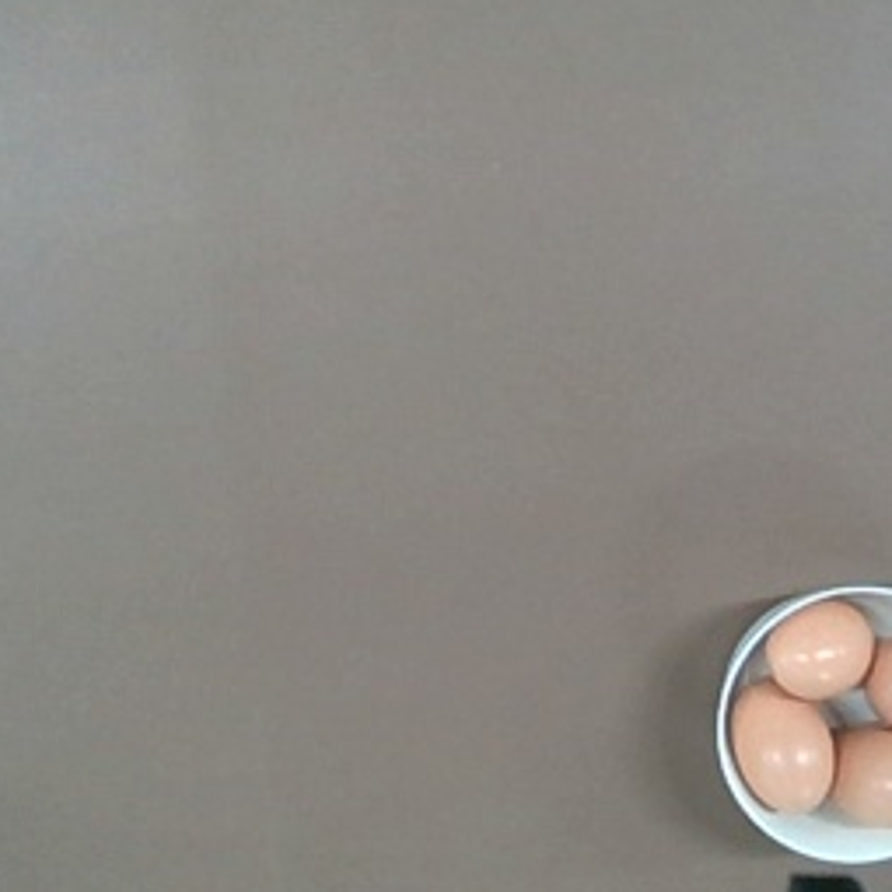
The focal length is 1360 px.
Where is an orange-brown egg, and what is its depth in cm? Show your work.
Location: (781, 739)
Endpoints: (781, 690), (781, 809)
Span in pixels = 809 − 690 = 119 px
Physical span ≈ 4.9 cm
Distance from the camera = focal length × physical span ÷ span in pixels = 1360 × 4.9 ÷ 119 = 56.0 cm
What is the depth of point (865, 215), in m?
0.587
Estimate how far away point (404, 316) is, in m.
0.586
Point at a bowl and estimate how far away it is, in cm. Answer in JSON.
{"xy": [820, 834], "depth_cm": 56.4}
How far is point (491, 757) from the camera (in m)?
0.603
